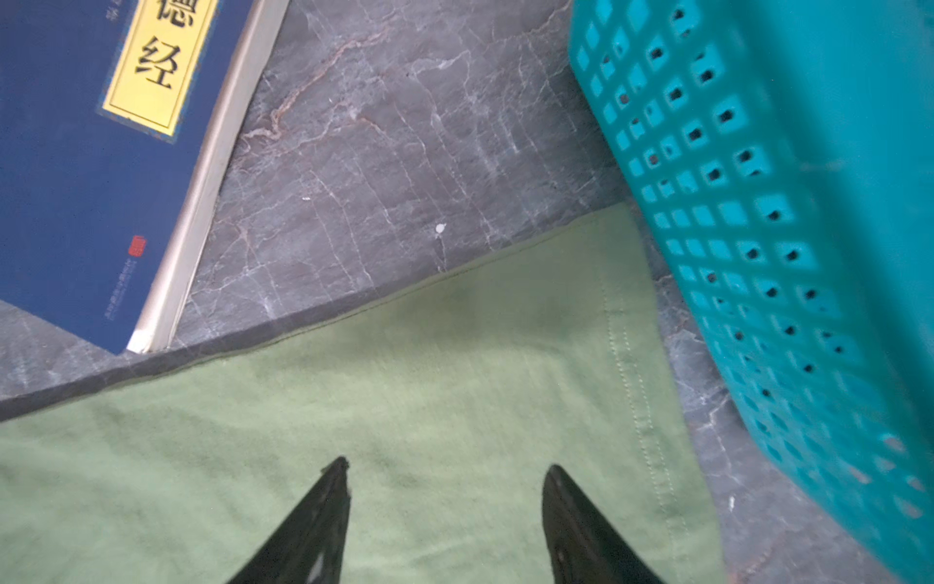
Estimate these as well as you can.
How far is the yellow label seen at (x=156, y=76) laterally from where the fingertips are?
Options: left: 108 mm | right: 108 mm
left: 108 mm

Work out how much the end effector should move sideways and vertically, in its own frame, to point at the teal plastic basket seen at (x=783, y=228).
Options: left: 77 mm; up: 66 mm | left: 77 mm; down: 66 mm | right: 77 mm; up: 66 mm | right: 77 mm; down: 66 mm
right: 77 mm; up: 66 mm

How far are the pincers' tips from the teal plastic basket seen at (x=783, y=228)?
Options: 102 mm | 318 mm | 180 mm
102 mm

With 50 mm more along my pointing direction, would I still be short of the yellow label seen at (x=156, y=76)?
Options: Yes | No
Yes

